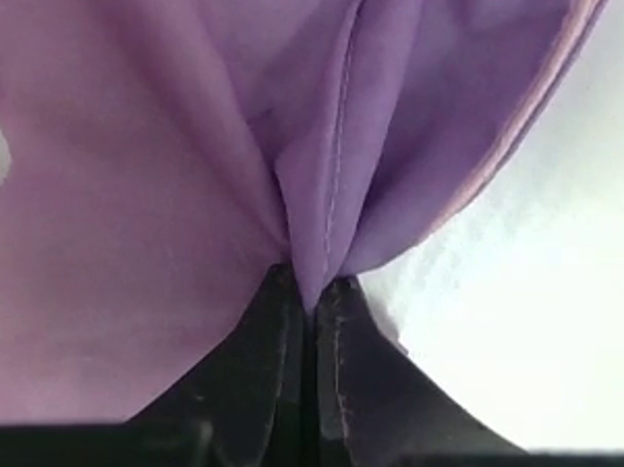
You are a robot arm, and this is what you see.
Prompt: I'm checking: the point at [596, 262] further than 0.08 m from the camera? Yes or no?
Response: yes

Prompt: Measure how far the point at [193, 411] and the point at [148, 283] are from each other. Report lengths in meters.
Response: ~0.06 m

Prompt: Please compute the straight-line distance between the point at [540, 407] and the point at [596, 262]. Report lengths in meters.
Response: ~0.03 m

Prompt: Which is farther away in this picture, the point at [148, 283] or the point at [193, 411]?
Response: the point at [148, 283]

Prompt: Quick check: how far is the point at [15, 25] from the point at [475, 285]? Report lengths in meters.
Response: ~0.09 m

